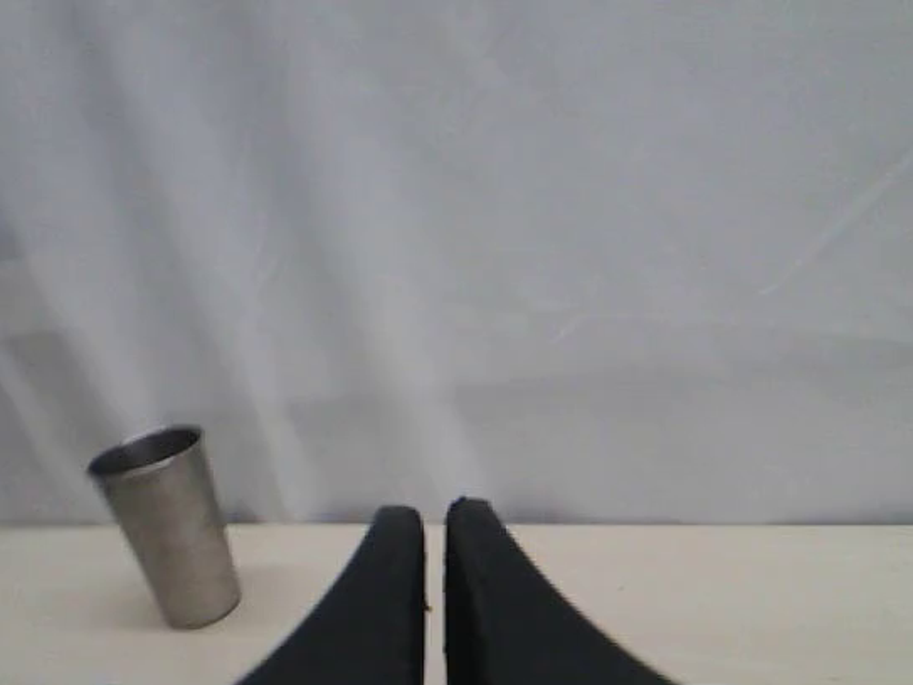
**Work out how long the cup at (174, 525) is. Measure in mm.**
163

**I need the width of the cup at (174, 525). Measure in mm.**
73

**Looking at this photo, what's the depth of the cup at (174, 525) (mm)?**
637

